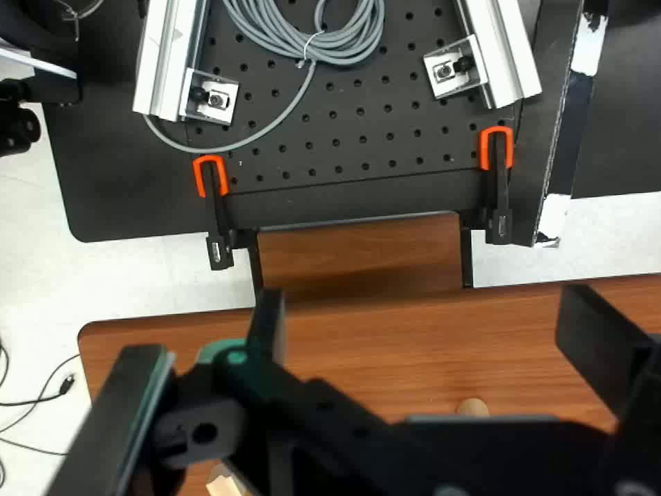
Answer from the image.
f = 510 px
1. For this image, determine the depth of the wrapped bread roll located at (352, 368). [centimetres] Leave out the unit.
wrapped bread roll not visible
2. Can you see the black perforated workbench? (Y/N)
Y
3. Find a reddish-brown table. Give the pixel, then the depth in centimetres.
(379, 344), 51.0 cm
